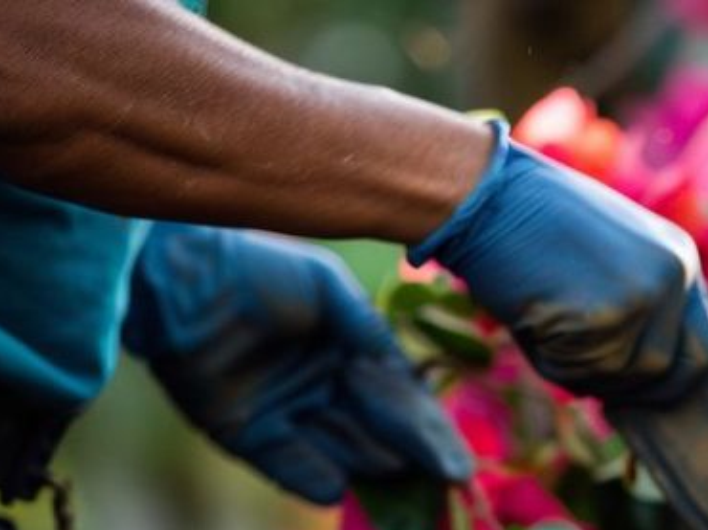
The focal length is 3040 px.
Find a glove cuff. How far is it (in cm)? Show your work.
Location: (469, 203)
Opposite edges: (418, 265), (509, 125)
Size in pixels = √((509 − 418)² + (265 − 125)²) = 167 px
Actual size ≈ 7.6 cm
Distance = focal length × actual size / size in pixels = 3040 × 7.6 / 167 = 138.3 cm
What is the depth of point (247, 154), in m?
1.285
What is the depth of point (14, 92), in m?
1.227
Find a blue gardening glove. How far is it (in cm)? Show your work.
Location: (284, 362)
Opposite edges: (138, 255), (460, 479)
Size in pixels = √((460 − 138)² + (479 − 255)²) = 392 px
Actual size ≈ 20.1 cm
Distance = focal length × actual size / size in pixels = 3040 × 20.1 / 392 = 155.9 cm
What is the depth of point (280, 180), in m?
1.299
